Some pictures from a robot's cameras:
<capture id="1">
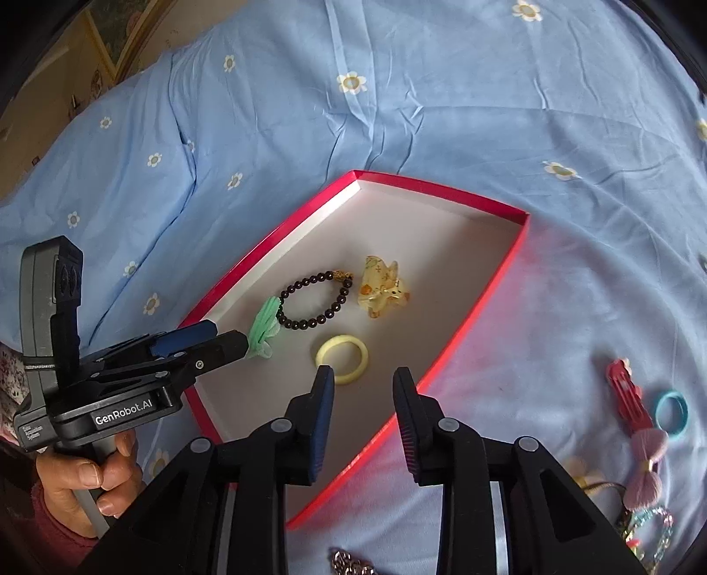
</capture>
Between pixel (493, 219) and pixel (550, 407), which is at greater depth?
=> pixel (493, 219)
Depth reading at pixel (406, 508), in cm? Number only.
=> 11.6
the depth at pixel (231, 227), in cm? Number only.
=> 39.0
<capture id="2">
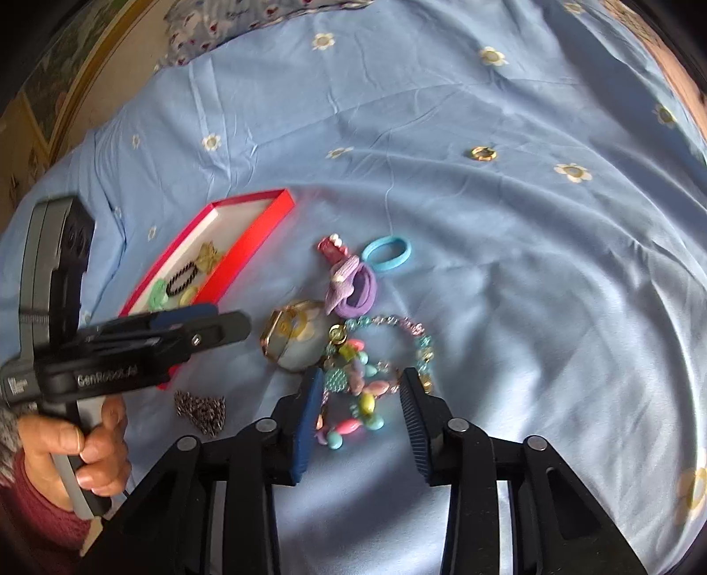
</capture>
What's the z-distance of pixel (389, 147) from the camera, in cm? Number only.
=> 33.9
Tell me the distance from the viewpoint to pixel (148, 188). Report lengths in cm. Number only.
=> 55.0
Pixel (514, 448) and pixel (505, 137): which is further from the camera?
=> pixel (505, 137)
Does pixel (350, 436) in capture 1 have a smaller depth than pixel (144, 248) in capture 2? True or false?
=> True.
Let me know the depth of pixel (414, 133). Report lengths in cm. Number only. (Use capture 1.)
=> 33.0
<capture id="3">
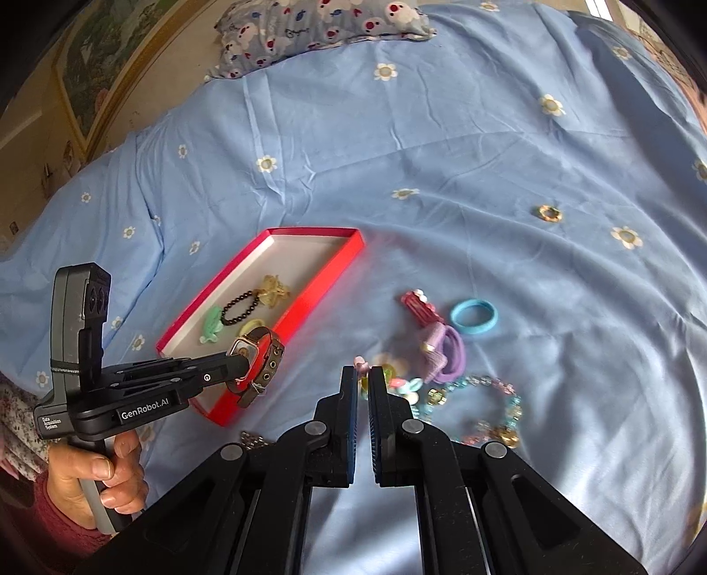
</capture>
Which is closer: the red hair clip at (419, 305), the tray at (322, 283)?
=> red hair clip
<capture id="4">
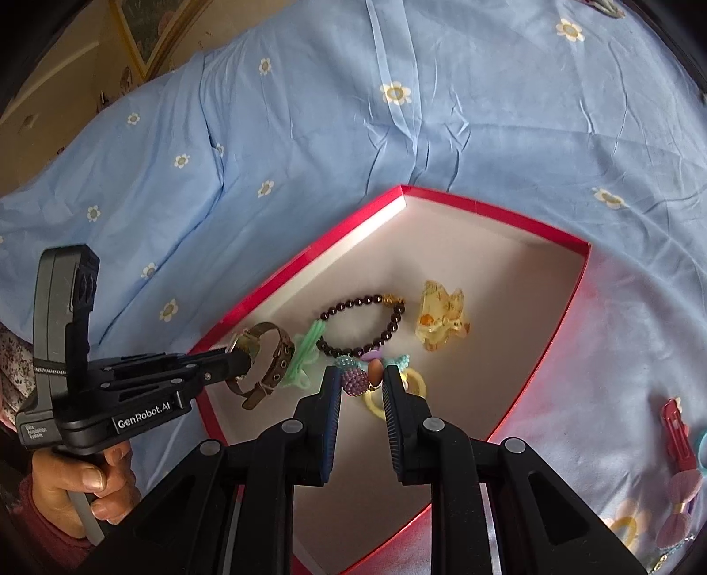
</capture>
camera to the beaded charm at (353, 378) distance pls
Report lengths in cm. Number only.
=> 12.5
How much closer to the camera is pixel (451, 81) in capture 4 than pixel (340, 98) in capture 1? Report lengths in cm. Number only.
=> 5.7
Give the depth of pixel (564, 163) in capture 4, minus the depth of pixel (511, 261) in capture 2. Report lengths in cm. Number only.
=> 6.4
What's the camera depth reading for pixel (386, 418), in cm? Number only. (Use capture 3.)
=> 7.9
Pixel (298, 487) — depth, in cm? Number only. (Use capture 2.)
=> 11.8
